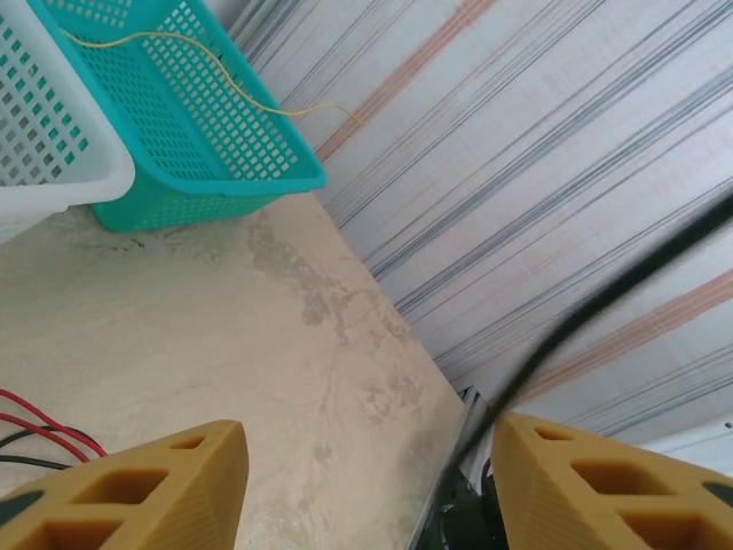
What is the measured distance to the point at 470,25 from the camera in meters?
0.657

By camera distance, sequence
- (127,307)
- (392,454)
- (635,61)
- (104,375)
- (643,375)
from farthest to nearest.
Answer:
1. (643,375)
2. (635,61)
3. (392,454)
4. (127,307)
5. (104,375)

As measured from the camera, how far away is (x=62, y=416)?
0.274 m

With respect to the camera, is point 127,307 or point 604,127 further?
point 604,127

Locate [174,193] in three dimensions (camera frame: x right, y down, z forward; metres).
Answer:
(-0.134, -0.057, 0.319)

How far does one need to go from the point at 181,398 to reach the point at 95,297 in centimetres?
10.1

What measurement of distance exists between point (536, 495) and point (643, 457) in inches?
0.73

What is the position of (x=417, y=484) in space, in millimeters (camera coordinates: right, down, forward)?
(62, 236, 495)

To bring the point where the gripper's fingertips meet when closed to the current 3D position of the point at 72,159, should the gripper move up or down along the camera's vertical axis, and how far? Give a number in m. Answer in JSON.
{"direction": "up", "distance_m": 0.108}

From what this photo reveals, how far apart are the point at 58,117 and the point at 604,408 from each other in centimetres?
76.6

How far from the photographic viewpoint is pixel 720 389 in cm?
62.3

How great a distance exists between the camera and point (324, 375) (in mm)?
486

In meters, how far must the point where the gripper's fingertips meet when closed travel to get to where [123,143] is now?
0.283

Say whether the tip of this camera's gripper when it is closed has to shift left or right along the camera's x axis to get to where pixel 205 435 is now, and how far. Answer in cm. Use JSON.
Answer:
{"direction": "left", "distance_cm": 3.0}

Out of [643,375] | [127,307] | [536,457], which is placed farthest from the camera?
[643,375]

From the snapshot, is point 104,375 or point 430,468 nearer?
point 104,375

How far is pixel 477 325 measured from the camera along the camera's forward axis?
737 mm

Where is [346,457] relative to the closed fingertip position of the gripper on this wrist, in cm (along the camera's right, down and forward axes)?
(-1.6, 14.8, 34.4)

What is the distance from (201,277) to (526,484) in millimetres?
403

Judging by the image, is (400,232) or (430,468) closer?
(430,468)

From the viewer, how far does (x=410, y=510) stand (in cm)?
46.1

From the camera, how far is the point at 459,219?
2.348 feet

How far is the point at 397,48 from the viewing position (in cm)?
70.2

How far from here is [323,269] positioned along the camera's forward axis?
612mm

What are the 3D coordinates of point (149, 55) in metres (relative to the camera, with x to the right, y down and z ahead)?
(-0.273, -0.278, 0.567)

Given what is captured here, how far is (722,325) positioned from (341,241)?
0.550m

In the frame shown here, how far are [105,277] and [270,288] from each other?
18.3 centimetres
